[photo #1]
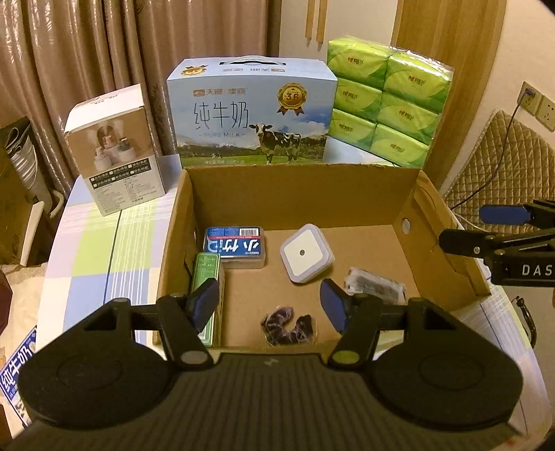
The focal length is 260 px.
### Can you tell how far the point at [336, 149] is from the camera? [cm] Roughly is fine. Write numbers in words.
fifty-seven centimetres

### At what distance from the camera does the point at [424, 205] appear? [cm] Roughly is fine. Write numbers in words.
thirty-two centimetres

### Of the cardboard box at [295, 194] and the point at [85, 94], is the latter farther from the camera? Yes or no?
yes

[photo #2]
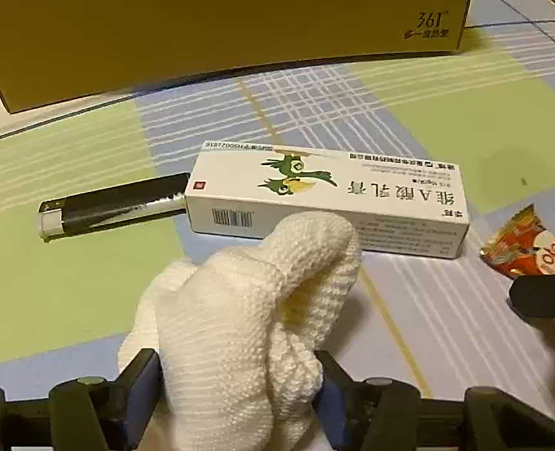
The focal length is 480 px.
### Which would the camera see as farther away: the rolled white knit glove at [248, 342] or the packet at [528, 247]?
the packet

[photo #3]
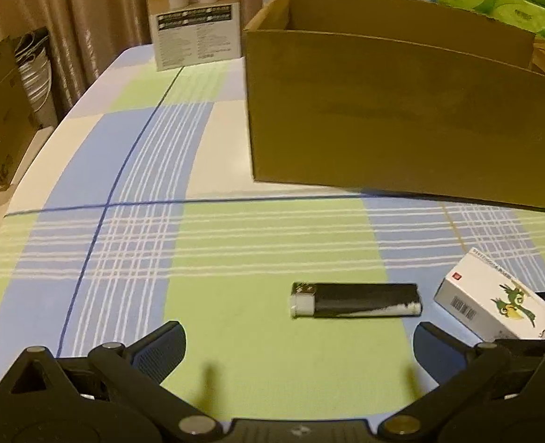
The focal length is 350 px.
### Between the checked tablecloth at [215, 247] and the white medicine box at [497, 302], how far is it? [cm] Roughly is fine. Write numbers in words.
nineteen centimetres

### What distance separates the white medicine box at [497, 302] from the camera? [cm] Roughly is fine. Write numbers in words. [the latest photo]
seventeen centimetres

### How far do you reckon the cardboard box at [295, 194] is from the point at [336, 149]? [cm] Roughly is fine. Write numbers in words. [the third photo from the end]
twenty-eight centimetres

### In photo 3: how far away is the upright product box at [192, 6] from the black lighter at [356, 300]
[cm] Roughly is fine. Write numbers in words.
forty-five centimetres

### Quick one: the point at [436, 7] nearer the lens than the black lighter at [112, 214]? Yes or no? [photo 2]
no

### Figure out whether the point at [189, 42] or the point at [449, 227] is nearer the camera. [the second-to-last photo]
the point at [449, 227]

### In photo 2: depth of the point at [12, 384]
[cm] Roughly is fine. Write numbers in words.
seventeen centimetres

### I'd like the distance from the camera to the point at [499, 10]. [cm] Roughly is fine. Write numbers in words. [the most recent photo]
forty-five centimetres

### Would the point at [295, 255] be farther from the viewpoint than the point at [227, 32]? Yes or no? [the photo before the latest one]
no

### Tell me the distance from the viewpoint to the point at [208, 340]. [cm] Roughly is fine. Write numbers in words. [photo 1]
twenty-four centimetres

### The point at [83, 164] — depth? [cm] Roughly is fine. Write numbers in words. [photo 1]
thirty-two centimetres

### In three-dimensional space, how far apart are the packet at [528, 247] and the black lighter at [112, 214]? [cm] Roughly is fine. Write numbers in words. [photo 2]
twenty centimetres

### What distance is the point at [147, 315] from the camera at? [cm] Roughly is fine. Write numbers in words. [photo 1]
nine centimetres

